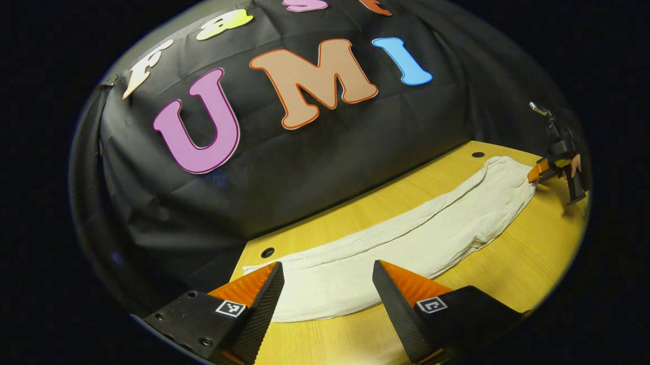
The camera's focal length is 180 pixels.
Comparing the spot at pixel (224,77) and the spot at pixel (426,294), the more distant object is the spot at pixel (224,77).
From the viewpoint of this photo, the spot at pixel (274,99) is 41.1 centimeters away.
In this image, the depth of the spot at pixel (453,159) is roughly 51.6 centimeters.
